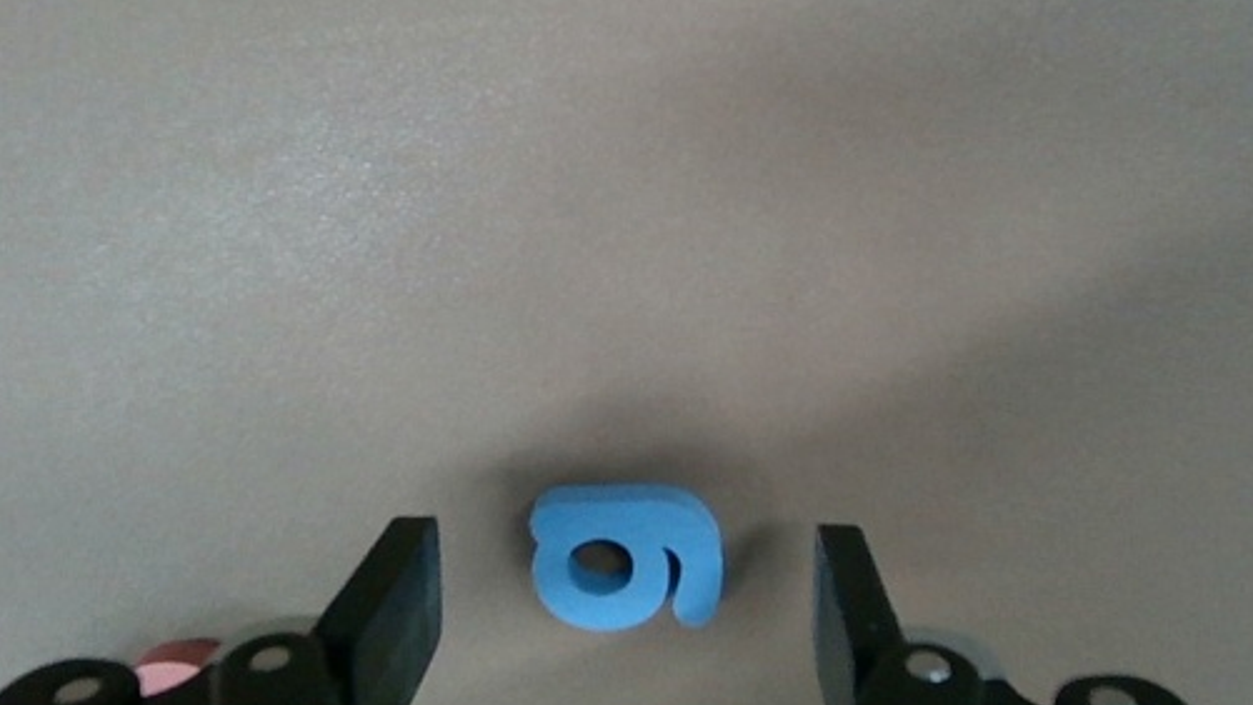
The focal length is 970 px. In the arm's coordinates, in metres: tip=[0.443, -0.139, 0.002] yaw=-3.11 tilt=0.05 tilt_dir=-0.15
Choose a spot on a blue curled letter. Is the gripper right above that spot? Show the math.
Blue curled letter: pixel (654, 518)
Spot straight below the gripper: (626, 588)
Offset right in the picture ≈ 0.005 m
Offset up in the picture ≈ 0.013 m
Picture right, in the arm's axes = (cos(yaw), sin(yaw)) = (cos(-3.11), sin(-3.11)) = (-1.000, -0.032)
Picture up, in the arm's axes = (-sin(yaw), cos(yaw)) = (0.032, -1.000)
Move = offset right × picture right + offset up × picture up = 0.005 × (-1.000, -0.032) + 0.013 × (0.032, -1.000) = (-0.005, -0.013) m
New position = tip + move = (0.443, -0.139) + (-0.005, -0.013) = (0.438, -0.152) m
Length of the move = √((-0.005)² + (-0.013)²) = 0.014 m
Lined up (within 0.02 m)? 0.014 < 0.02, so yes
